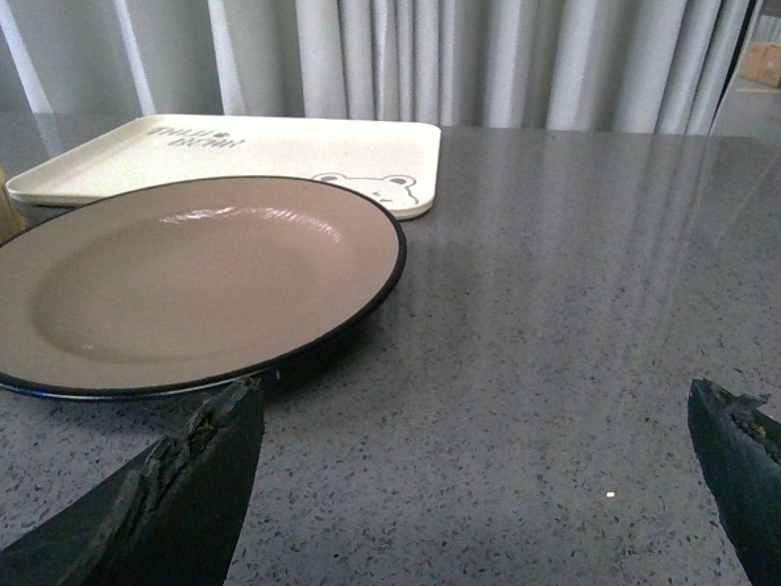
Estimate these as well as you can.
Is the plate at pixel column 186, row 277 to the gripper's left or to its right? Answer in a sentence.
Aligning the TCP with the plate at pixel column 186, row 277 requires a shift to the left.
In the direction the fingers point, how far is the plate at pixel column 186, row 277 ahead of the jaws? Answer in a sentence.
Looking down the gripper's axis, the fingertips are behind the plate at pixel column 186, row 277 by 20.6cm.
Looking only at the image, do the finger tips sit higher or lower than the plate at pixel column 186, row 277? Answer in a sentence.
In the image, the finger tips appear lower than the plate at pixel column 186, row 277.
